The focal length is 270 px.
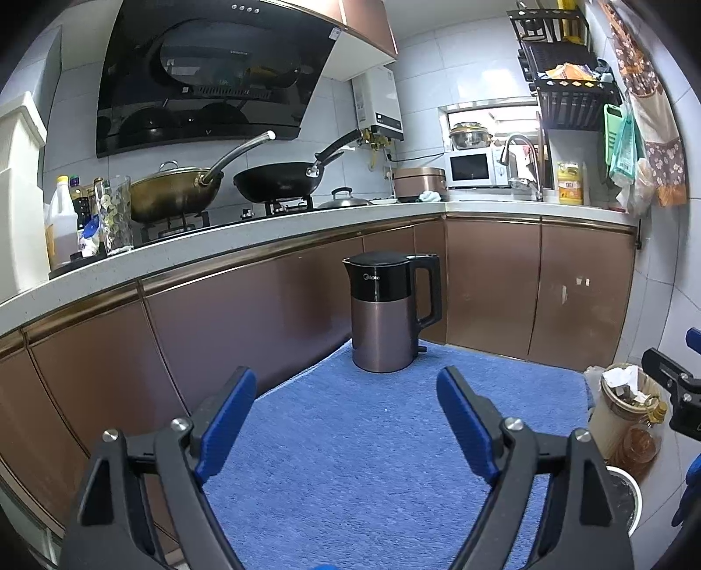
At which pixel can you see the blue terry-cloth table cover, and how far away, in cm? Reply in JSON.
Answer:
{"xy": [373, 474], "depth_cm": 31.8}

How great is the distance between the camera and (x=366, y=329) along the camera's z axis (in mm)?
559

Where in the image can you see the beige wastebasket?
(614, 421)

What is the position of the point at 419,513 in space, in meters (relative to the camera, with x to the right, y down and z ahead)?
(0.090, 0.270, 0.243)

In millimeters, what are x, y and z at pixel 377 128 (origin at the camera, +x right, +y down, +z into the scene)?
(184, -998, 1393)

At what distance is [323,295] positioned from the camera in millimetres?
663

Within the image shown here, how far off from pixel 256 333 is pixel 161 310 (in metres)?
0.208

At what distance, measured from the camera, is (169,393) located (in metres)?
0.398

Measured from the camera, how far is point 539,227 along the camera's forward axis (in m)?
0.860

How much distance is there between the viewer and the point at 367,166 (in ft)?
5.140

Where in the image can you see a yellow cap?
[659, 412]

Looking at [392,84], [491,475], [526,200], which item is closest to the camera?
[491,475]

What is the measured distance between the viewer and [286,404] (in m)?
0.490

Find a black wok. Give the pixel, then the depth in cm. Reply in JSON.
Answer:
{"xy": [276, 184], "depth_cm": 77.1}

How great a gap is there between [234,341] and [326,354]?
0.884ft

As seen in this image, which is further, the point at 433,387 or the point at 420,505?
the point at 433,387

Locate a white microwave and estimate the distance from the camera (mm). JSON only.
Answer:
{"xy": [469, 169], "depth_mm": 1429}

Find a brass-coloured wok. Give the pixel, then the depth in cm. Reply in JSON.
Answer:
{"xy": [175, 193], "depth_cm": 53.4}

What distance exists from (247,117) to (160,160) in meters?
0.390

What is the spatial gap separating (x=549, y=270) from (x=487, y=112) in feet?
3.919

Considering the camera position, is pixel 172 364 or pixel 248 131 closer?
pixel 172 364

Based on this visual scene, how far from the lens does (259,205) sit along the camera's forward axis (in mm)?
1045

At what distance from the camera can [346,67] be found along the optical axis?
1.113 metres
